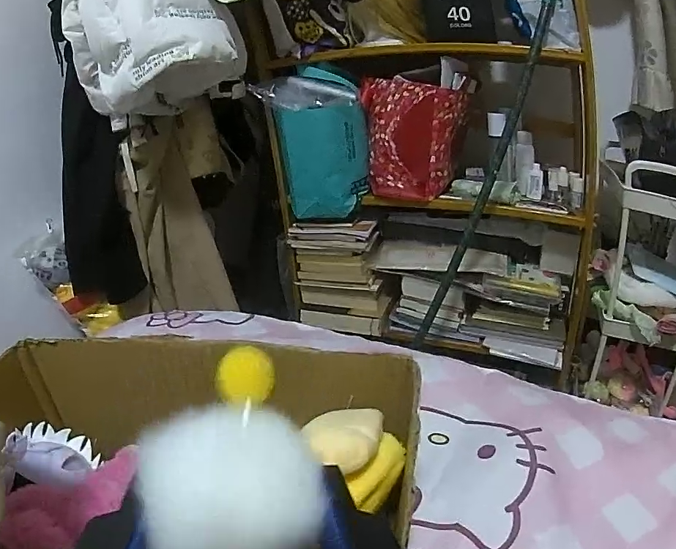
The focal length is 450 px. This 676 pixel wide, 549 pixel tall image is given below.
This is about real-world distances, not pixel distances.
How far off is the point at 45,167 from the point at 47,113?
16.1 centimetres

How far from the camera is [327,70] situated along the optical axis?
89.6cm

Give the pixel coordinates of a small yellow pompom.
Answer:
(245, 372)

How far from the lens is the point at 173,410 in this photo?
0.786 feet

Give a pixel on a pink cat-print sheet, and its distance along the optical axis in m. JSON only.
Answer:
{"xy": [606, 499], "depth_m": 0.240}

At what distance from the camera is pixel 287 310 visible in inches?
46.48

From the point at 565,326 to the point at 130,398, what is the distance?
95.4 cm

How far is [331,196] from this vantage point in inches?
38.11

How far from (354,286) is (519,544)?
855mm

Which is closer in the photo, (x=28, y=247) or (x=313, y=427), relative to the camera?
(x=313, y=427)

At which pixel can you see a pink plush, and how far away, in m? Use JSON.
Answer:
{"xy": [50, 521], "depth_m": 0.162}

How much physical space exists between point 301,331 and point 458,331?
2.093 ft

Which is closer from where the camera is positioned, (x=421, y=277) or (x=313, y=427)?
(x=313, y=427)

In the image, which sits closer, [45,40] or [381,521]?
[381,521]

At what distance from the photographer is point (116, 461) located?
0.214m

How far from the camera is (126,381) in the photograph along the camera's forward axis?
0.238m

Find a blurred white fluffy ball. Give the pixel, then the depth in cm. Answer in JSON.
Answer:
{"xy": [233, 499], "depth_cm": 8.8}

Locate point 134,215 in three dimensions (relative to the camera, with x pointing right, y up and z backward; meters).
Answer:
(-0.467, 0.152, -0.982)

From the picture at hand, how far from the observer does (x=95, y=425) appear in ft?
0.842

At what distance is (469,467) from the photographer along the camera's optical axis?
276 millimetres

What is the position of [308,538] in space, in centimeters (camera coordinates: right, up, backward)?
(-0.5, -6.0, -9.1)
